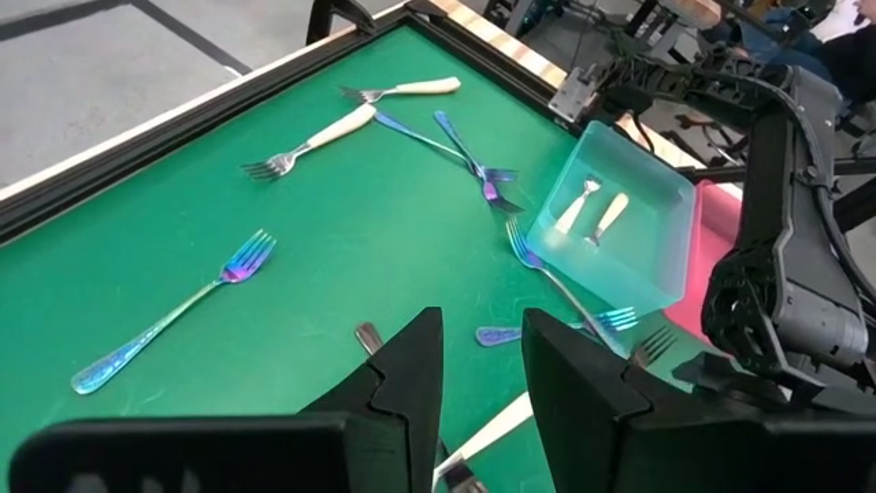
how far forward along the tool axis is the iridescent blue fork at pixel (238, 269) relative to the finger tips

Approximately 10.6 inches.

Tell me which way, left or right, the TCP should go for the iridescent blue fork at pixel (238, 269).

Looks like left.

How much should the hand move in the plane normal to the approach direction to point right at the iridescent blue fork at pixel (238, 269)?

The gripper should go 7.6 inches to the left and 3.7 inches down.

